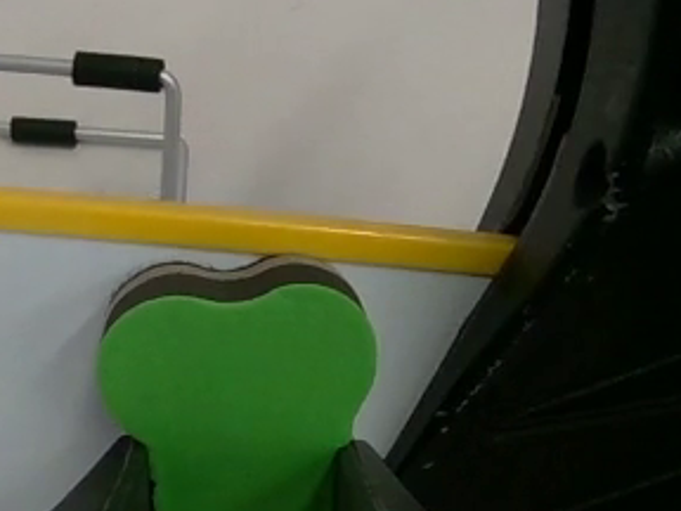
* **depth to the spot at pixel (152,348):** 0.130 m
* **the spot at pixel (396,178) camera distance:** 0.395 m
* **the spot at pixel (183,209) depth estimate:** 0.138 m
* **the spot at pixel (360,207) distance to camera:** 0.386 m
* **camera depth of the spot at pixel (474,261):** 0.144 m
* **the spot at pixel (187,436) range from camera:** 0.135 m
